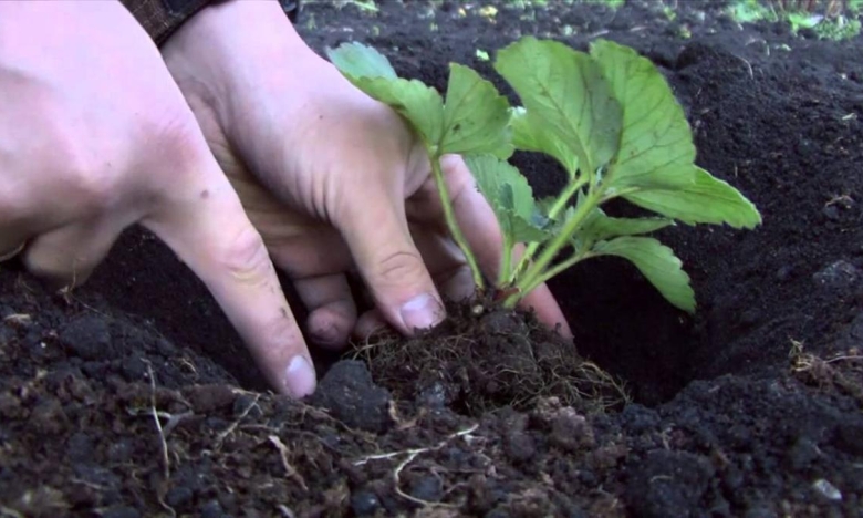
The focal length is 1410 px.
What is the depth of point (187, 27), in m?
0.666
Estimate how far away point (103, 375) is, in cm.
45.8
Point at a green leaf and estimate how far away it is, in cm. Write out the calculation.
Position in the image: (645, 122)
Edges: (620, 45), (667, 186)
Size in pixels = √((667 - 620)² + (186 - 45)²) = 149 px
Actual size ≈ 5.2 cm
Distance = focal length · actual size / size in pixels = 1410 · 5.2 / 149 = 49.2 cm
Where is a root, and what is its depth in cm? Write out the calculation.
Position in the image: (411, 459)
Edges: (354, 465), (478, 427)
Size in pixels = √((478 - 354)² + (465 - 427)²) = 130 px
Actual size ≈ 4.0 cm
Distance = focal length · actual size / size in pixels = 1410 · 4.0 / 130 = 43.4 cm
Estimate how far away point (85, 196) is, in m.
0.505
